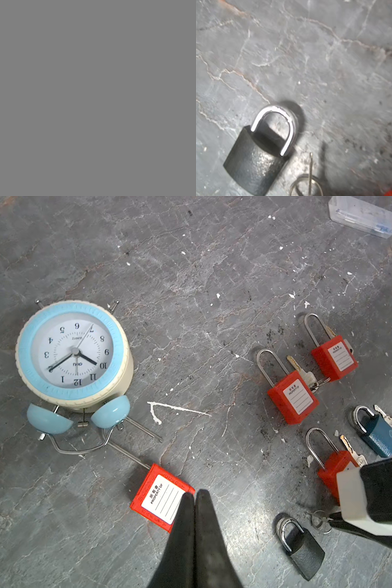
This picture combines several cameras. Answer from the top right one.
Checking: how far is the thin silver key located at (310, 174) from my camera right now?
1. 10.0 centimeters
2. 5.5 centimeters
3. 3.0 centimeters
1.
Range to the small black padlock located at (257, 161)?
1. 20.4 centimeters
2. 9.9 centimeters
2.
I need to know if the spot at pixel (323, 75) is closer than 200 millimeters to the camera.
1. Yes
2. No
1.
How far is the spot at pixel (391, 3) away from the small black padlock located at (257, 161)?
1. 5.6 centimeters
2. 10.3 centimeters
2.
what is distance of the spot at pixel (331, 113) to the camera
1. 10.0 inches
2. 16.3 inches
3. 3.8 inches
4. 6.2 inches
3.
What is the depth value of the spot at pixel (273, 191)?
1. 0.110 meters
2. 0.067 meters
1.
